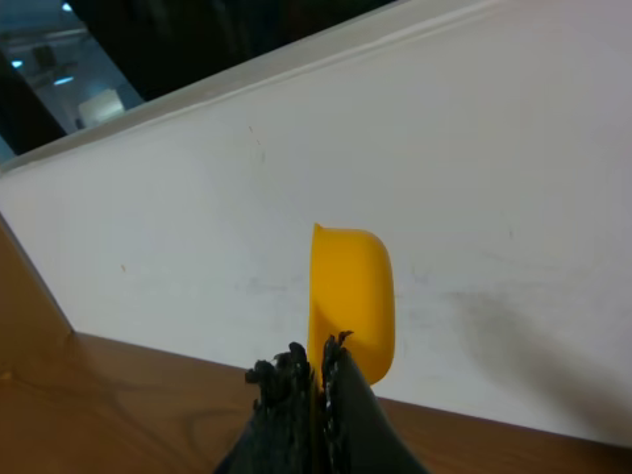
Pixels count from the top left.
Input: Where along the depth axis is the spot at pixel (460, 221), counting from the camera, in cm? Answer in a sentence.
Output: The distance between the lens and the spot at pixel (460, 221) is 33.6 cm.
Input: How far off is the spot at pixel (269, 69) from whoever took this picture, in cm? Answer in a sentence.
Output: Measured from the camera, the spot at pixel (269, 69) is 37.1 cm away.
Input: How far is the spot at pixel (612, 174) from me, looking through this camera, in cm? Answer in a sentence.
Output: Seen from the camera, the spot at pixel (612, 174) lies at a depth of 26.9 cm.
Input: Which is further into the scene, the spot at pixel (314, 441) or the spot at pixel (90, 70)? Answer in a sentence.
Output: In terms of distance to the camera, between the spot at pixel (314, 441) and the spot at pixel (90, 70) the larger belongs to the spot at pixel (90, 70).
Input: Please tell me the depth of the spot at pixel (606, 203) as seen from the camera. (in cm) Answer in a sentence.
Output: The camera is separated from the spot at pixel (606, 203) by 27.8 cm.
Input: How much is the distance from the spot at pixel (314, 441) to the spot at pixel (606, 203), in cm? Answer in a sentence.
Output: Between the spot at pixel (314, 441) and the spot at pixel (606, 203), the distance is 29.0 cm.
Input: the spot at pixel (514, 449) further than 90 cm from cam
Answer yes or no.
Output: No.
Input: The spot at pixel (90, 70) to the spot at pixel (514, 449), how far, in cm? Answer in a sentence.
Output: Between the spot at pixel (90, 70) and the spot at pixel (514, 449), the distance is 65.4 cm.
